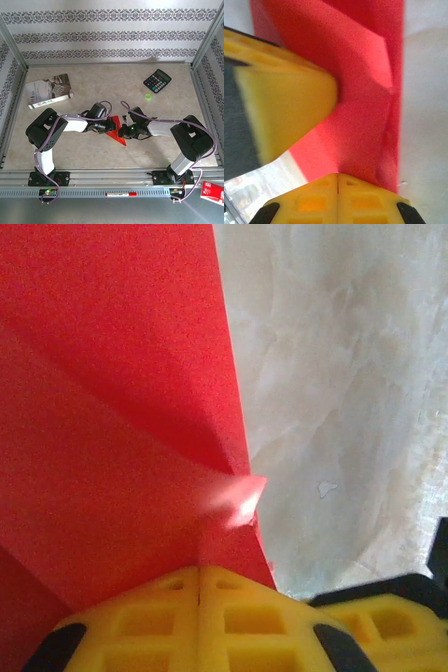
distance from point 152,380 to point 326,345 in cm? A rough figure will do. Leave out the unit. 7
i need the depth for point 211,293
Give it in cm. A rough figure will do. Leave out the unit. 8
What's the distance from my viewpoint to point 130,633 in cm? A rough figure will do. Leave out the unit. 7
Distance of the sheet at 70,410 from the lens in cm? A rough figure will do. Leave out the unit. 6
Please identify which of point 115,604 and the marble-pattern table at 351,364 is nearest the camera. point 115,604
